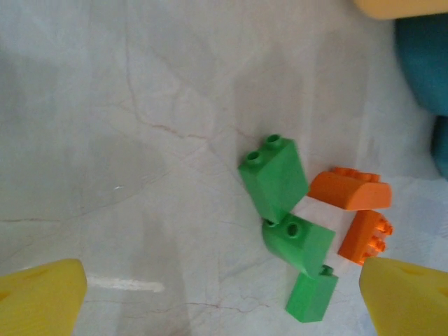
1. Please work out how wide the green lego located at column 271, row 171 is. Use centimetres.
3.4 centimetres
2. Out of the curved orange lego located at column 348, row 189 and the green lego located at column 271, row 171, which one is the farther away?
The curved orange lego
